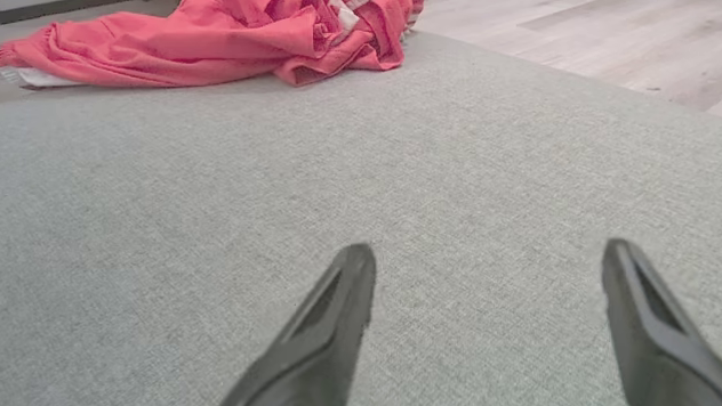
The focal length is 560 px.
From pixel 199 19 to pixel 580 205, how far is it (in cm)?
33.6

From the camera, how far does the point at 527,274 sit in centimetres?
21.4

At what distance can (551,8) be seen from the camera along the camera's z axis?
6.223 feet

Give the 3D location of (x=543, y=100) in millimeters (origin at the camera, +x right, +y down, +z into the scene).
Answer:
(122, -70, 366)

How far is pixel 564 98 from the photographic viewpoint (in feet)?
1.221

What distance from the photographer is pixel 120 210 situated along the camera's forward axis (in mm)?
302

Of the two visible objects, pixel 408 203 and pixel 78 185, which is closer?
pixel 408 203

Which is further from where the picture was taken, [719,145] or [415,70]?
[415,70]

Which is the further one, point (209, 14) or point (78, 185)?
point (209, 14)

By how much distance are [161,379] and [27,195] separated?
0.566 ft

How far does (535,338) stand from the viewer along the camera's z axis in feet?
0.619

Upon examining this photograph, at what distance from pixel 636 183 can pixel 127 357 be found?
0.764 feet

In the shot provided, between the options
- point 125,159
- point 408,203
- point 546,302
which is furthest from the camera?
point 125,159

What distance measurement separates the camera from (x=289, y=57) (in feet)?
1.399

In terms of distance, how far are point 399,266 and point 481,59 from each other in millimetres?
280

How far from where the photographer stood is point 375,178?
0.292 metres

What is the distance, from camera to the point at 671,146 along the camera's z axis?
0.296 metres

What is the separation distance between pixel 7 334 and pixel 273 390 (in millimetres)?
212

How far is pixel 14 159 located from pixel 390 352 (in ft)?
0.925

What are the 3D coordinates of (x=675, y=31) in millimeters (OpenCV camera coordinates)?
(984, -550, 1627)

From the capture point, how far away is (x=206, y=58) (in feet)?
1.406

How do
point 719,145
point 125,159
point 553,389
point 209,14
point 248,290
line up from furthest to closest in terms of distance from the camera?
point 209,14, point 125,159, point 719,145, point 248,290, point 553,389

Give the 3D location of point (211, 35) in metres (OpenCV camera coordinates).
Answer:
(-0.100, -0.115, 0.417)
